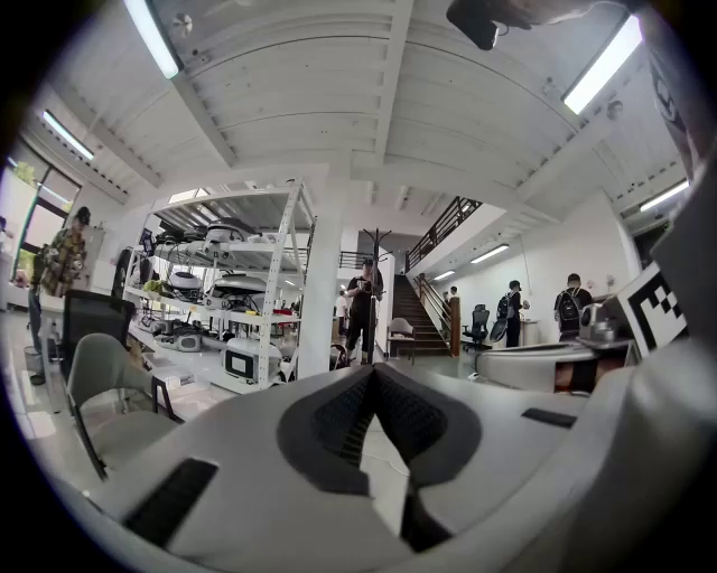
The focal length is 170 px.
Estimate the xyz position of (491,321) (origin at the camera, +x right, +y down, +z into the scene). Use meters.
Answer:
(2.772, 0.836, 3.175)

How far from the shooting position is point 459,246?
321.4 cm

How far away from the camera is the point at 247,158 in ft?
4.763

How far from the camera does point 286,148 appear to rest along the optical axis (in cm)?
142.4

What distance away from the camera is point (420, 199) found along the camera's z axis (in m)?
5.459

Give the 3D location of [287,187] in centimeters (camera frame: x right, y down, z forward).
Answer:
(-48.9, -60.9, 92.3)

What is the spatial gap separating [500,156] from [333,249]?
77.24 inches

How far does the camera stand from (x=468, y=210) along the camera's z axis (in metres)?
3.159

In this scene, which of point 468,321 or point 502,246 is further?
point 468,321

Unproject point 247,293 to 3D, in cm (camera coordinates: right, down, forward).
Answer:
(-78.4, 6.6, 98.8)

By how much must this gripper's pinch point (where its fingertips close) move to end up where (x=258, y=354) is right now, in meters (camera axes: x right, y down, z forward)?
(-0.600, 0.337, 0.695)

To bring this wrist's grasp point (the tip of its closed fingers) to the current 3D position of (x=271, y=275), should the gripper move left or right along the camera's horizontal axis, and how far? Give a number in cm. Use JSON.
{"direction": "left", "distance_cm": 49.6}

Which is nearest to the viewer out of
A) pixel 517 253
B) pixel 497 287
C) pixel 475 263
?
pixel 517 253

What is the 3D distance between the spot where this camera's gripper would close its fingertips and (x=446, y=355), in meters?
3.479

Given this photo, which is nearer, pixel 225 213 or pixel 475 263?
pixel 225 213

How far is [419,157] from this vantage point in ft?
4.871

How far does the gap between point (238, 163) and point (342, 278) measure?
5225 mm

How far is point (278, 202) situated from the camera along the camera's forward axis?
1.026 meters

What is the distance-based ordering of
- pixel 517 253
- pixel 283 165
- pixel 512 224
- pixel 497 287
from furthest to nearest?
pixel 497 287
pixel 517 253
pixel 512 224
pixel 283 165

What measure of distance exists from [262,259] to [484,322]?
408.8 centimetres

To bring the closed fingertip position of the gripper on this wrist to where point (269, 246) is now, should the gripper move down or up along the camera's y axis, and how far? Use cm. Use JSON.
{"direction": "up", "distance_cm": 25.7}

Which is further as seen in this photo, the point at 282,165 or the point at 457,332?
the point at 457,332

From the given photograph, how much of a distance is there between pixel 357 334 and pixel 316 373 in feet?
3.233

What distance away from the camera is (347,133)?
1.294 m

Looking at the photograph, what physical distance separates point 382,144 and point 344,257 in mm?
5576

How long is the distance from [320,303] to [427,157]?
1.791m

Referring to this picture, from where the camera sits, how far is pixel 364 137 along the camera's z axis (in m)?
1.327
